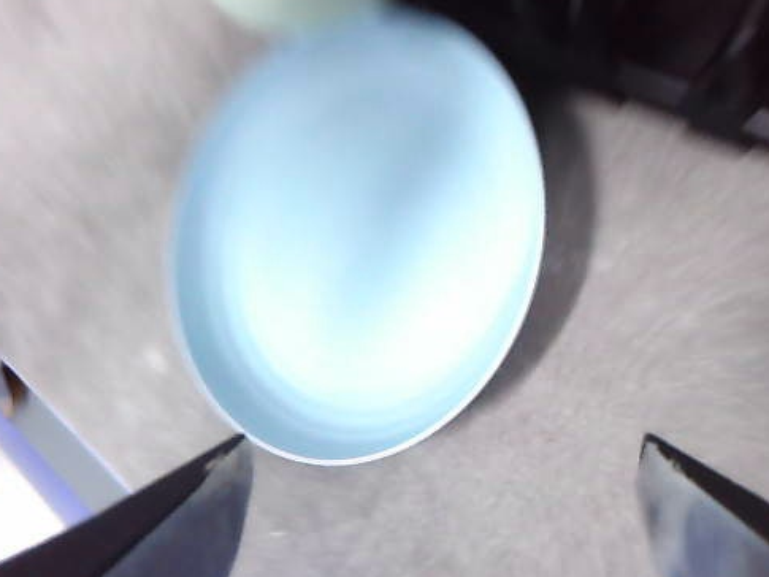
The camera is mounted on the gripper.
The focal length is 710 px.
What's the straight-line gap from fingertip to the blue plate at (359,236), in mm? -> 220 millimetres
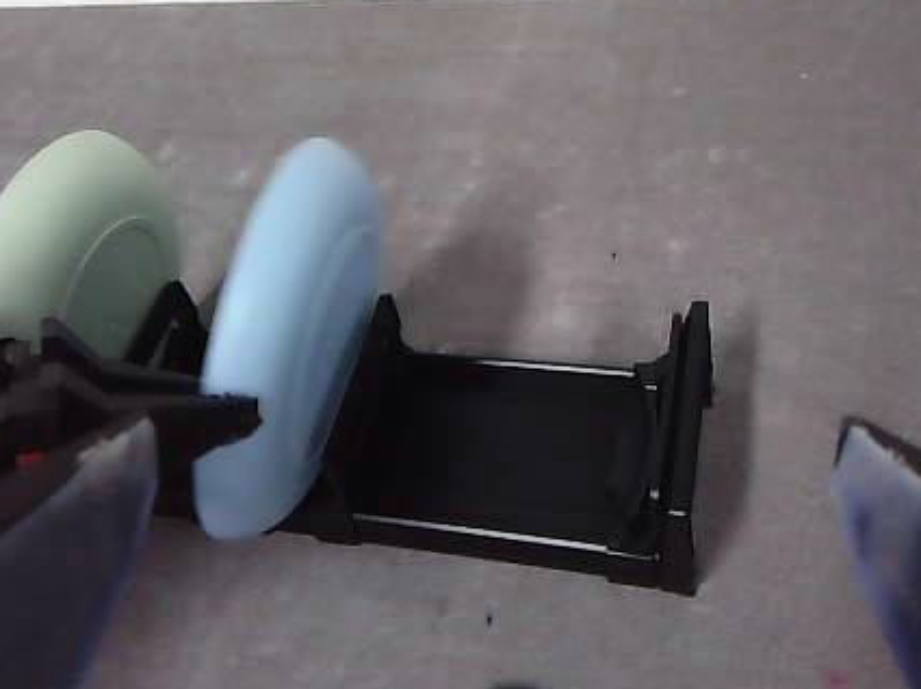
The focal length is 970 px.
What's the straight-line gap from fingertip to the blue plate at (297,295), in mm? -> 281 millimetres
